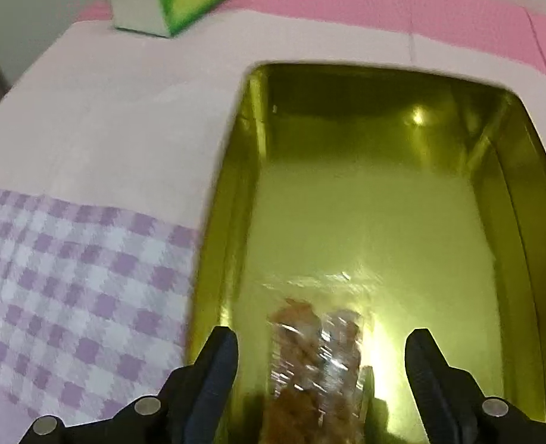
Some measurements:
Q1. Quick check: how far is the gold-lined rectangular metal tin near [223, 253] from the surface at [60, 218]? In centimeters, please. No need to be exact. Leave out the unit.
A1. 14

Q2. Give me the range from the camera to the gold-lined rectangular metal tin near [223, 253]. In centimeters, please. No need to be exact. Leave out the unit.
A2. 17

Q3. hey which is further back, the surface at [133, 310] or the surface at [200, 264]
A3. surface at [133, 310]

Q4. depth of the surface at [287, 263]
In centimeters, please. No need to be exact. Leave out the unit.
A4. 19

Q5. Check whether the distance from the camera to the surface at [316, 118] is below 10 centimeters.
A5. no

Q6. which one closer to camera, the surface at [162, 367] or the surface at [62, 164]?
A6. surface at [162, 367]

